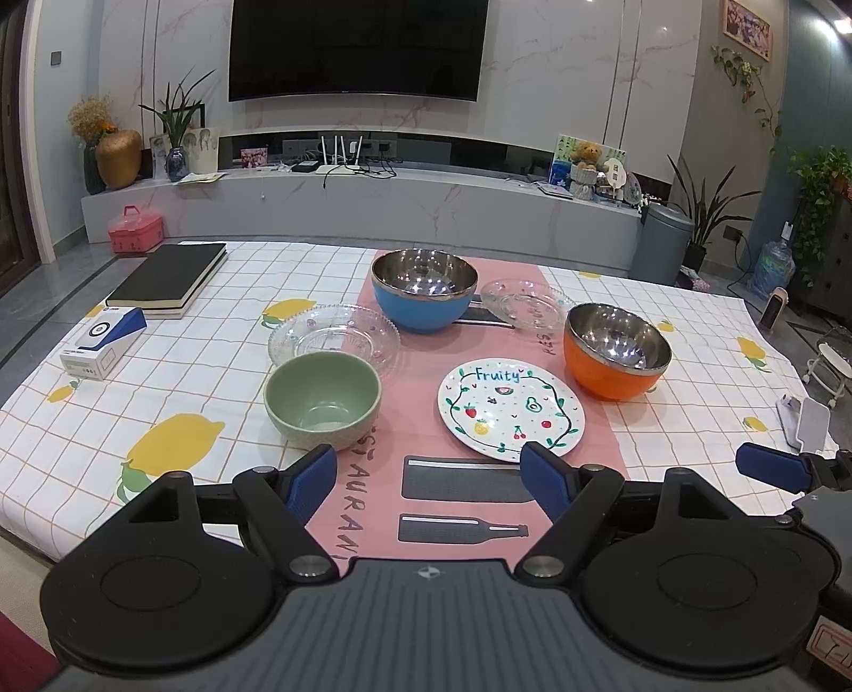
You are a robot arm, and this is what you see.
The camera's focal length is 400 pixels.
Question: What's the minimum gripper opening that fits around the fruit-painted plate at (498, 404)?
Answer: 5.8 inches

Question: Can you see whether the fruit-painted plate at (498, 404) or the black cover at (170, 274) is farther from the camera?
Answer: the black cover

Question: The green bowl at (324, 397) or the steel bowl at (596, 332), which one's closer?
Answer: the green bowl

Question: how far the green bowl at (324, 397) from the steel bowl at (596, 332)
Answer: 12.2 inches

